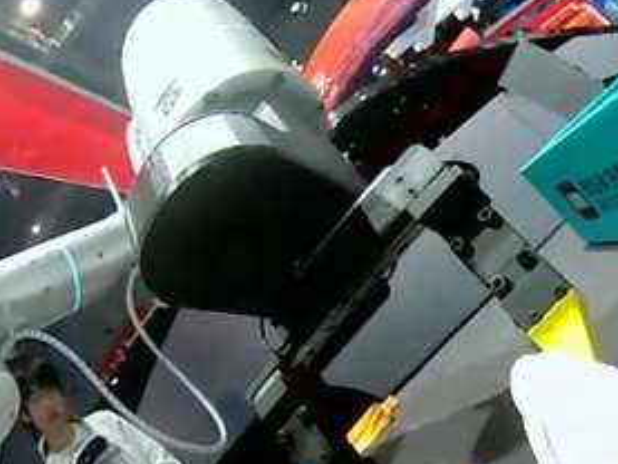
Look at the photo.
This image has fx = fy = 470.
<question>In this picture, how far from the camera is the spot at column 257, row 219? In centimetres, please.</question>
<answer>About 15.9cm from the camera.</answer>
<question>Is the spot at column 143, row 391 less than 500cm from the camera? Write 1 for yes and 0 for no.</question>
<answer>1</answer>
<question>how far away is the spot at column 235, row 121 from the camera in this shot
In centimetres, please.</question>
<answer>That's 15.6cm.</answer>
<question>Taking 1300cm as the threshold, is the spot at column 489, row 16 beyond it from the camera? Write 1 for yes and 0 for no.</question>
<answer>0</answer>
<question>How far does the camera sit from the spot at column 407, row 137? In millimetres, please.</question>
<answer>2744mm.</answer>
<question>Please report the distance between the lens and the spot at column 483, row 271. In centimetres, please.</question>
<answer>About 14.6cm.</answer>
